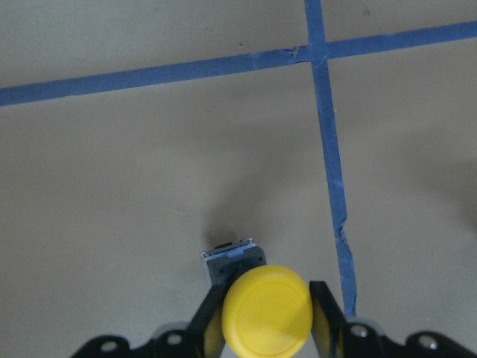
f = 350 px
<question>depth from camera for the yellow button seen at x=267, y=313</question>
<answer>about 13.9 cm</answer>
